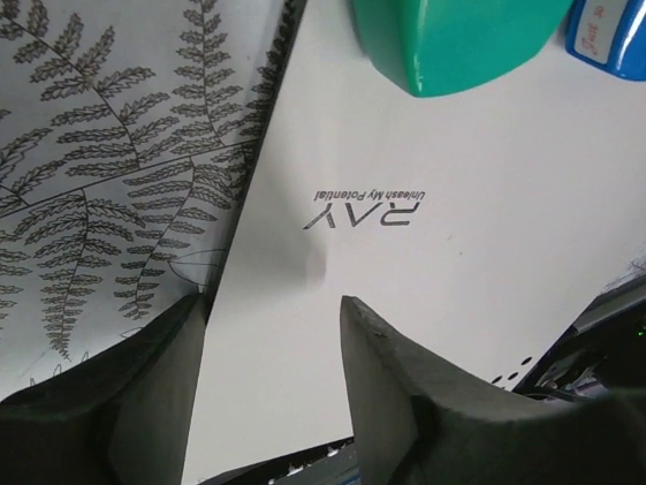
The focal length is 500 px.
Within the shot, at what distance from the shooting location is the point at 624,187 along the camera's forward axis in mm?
234

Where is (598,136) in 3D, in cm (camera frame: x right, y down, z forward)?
(10.1, -3.9, 19.2)

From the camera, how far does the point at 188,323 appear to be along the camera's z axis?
0.384 ft

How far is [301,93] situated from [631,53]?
0.08 meters

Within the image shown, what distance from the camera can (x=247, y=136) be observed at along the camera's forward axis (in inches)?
4.66

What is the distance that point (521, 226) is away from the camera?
209 mm

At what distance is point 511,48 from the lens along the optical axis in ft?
0.34

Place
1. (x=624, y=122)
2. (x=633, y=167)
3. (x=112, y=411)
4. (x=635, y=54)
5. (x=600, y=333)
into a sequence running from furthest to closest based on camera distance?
(x=600, y=333), (x=633, y=167), (x=624, y=122), (x=635, y=54), (x=112, y=411)

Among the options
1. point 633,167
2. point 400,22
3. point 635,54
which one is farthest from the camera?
point 633,167

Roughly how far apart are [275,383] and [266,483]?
0.12 metres

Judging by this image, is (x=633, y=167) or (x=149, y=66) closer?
(x=149, y=66)

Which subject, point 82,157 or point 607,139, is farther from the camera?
point 607,139

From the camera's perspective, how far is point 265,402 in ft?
0.68

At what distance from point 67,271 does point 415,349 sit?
8.3cm

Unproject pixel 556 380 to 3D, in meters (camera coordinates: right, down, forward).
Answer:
(0.193, 0.115, 0.429)

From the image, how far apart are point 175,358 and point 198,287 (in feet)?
0.14

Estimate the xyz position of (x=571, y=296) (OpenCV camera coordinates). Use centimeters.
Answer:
(14.5, 3.2, 30.5)

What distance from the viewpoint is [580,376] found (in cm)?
44.6

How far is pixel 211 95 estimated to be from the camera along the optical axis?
0.11m

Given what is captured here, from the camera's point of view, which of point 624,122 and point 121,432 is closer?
point 121,432

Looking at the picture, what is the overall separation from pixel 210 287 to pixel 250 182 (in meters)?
0.04

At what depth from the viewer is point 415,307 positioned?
21.4cm

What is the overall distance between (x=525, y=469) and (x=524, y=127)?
5.43 inches
